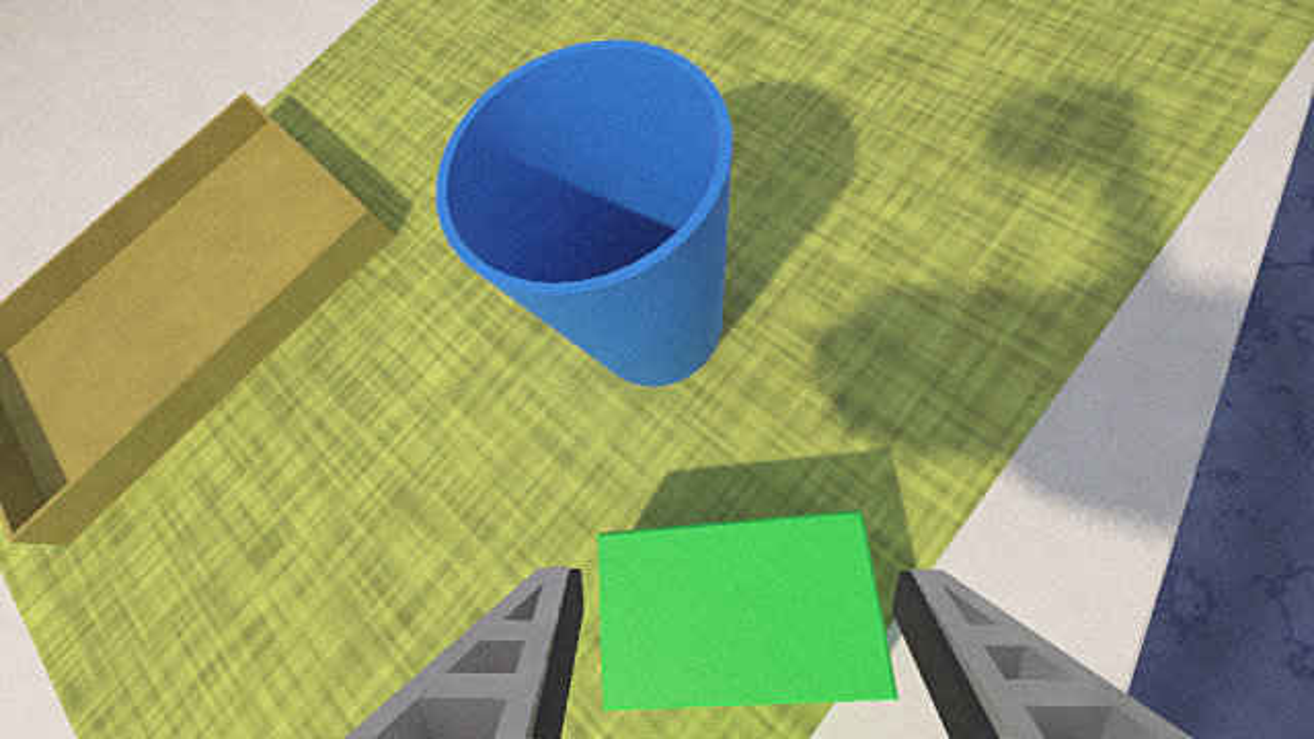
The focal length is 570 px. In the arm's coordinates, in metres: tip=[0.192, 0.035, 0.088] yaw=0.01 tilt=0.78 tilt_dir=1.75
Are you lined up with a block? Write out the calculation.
Block: pixel (742, 614)
Going straight down, the gripper lands at: (755, 583)
Gap right in the image ~ -0.004 m
Gap up in the image ~ -0.008 m
Image right, in the arm's axes = (cos(yaw), sin(yaw)) = (cos(0.01), sin(0.01)) = (1.000, 0.010)
Image up, in the arm's axes = (-sin(yaw), cos(yaw)) = (-0.010, 1.000)
Move = gap right * image right + gap up * image up = -0.004 * (1.000, 0.010) + (-0.008) * (-0.010, 1.000) = (-0.004, -0.008) m
Goal = tip + move = (0.192, 0.035) + (-0.004, -0.008) = (0.188, 0.027) m
Length of the move = sqrt((-0.004)**2 + (-0.008)**2) = 0.009 m
Lined up (within 0.02 m)? 0.009 < 0.02, so yes
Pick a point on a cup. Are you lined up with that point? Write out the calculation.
Cup: pixel (600, 202)
Going straight down, the gripper lands at: (755, 583)
Gap right in the image ~ -0.048 m
Gap up in the image ~ 0.128 m
Image right, in the arm's axes = (cos(yaw), sin(yaw)) = (cos(0.01), sin(0.01)) = (1.000, 0.010)
Image up, in the arm's axes = (-sin(yaw), cos(yaw)) = (-0.010, 1.000)
Move = gap right * image right + gap up * image up = -0.048 * (1.000, 0.010) + 0.128 * (-0.010, 1.000) = (-0.049, 0.128) m
Goal = tip + move = (0.192, 0.035) + (-0.049, 0.128) = (0.143, 0.163) m
Length of the move = sqrt((-0.049)**2 + 0.128**2) = 0.137 m
Lined up (within 0.02 m)? 0.137 >= 0.02, so no
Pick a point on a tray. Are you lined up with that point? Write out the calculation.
Tray: pixel (165, 315)
Going straight down, the gripper lands at: (755, 583)
Gap right in the image ~ -0.295 m
Gap up in the image ~ 0.127 m
Image right, in the arm's axes = (cos(yaw), sin(yaw)) = (cos(0.01), sin(0.01)) = (1.000, 0.010)
Image up, in the arm's axes = (-sin(yaw), cos(yaw)) = (-0.010, 1.000)
Move = gap right * image right + gap up * image up = -0.295 * (1.000, 0.010) + 0.127 * (-0.010, 1.000) = (-0.296, 0.124) m
Goal = tip + move = (0.192, 0.035) + (-0.296, 0.124) = (-0.104, 0.159) m
Length of the move = sqrt((-0.296)**2 + 0.124**2) = 0.321 m
Lined up (within 0.02 m)? 0.321 >= 0.02, so no
